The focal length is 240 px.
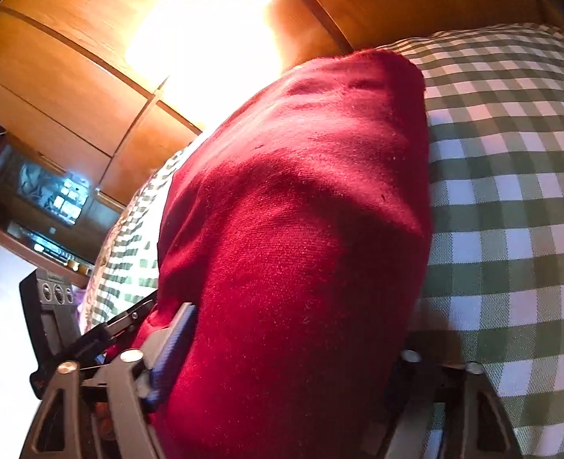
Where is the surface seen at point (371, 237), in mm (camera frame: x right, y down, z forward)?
(24, 2, 62)

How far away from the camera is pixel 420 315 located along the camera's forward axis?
3.49 inches

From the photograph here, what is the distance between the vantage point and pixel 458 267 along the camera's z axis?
0.287 ft

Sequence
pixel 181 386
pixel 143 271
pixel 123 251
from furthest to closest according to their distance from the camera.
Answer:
pixel 123 251, pixel 143 271, pixel 181 386

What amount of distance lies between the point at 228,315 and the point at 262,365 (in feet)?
0.061

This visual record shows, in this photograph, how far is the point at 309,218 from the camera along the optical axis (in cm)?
6.7

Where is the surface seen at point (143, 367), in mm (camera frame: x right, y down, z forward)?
(-49, 48, 65)

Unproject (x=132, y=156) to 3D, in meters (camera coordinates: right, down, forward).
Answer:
(-0.504, -0.260, 0.687)

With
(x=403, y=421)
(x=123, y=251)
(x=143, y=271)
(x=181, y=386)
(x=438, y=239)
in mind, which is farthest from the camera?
(x=123, y=251)

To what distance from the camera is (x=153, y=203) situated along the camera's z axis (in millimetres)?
411

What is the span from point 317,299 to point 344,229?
0.020m

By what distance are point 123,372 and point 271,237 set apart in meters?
0.067

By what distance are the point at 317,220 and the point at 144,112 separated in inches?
25.85

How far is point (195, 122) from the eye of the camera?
0.534m

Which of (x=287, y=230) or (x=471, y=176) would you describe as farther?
(x=471, y=176)

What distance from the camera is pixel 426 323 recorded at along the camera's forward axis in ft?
0.280

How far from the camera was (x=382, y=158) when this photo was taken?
0.243 feet

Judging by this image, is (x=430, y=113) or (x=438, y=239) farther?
(x=430, y=113)

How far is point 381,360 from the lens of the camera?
5.9 cm

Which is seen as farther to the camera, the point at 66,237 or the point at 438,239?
the point at 66,237

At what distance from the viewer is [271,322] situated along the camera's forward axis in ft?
0.198

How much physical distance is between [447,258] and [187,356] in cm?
11.8
